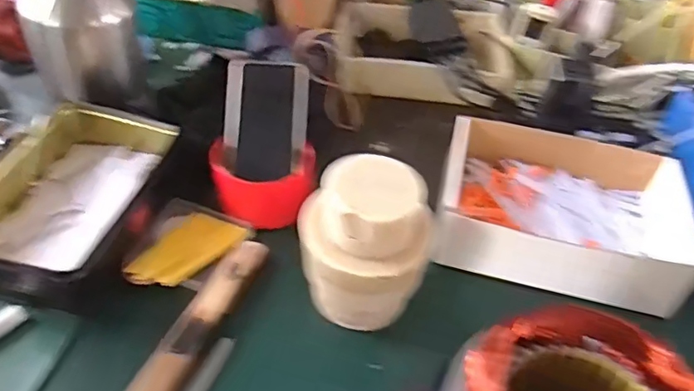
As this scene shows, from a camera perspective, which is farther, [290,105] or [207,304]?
[290,105]

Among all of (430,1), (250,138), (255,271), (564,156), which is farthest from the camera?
(430,1)

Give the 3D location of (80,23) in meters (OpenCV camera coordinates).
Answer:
(-0.304, -0.196, 0.644)

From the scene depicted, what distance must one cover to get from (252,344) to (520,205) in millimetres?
330

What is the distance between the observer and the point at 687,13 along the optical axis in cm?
80.6

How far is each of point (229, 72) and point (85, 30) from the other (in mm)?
176

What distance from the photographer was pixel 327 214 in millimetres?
482

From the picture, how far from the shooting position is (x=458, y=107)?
2.545 feet

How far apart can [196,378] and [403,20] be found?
0.624 metres

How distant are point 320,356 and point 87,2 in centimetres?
47.0

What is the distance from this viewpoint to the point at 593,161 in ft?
2.249

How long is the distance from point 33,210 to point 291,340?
0.294m

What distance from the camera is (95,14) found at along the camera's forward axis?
647 mm

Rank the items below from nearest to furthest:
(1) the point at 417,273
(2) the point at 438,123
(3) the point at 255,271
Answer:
(1) the point at 417,273
(3) the point at 255,271
(2) the point at 438,123

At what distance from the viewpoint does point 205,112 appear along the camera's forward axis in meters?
0.787

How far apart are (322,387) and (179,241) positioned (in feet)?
0.707

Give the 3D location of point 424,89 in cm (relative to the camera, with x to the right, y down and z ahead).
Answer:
(10.4, -14.2, 76.3)

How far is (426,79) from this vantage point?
76.0 centimetres

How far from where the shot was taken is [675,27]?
80.8 cm

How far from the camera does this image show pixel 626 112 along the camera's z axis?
2.748ft

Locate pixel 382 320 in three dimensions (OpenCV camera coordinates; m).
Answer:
(0.033, 0.115, 0.523)

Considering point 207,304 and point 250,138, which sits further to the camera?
point 250,138

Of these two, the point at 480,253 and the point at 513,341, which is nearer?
the point at 513,341
